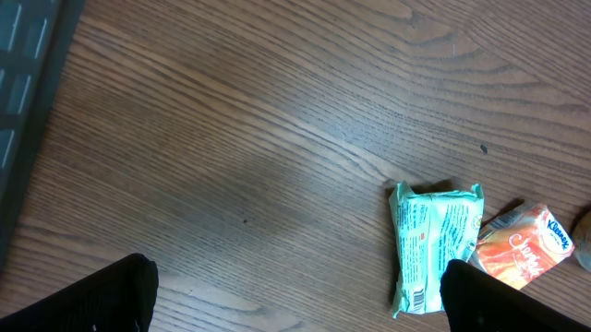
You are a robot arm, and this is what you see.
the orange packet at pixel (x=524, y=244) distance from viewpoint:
0.249m
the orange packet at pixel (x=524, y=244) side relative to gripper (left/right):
Right
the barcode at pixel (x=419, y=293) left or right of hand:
Right
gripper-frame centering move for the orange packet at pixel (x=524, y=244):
0.191m right and 0.096m down
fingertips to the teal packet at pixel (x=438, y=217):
0.183m
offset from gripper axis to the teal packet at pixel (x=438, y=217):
0.114m right and 0.069m down
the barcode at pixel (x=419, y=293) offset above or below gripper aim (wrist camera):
0.134m down
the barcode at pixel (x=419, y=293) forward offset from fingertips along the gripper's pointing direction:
0.108m
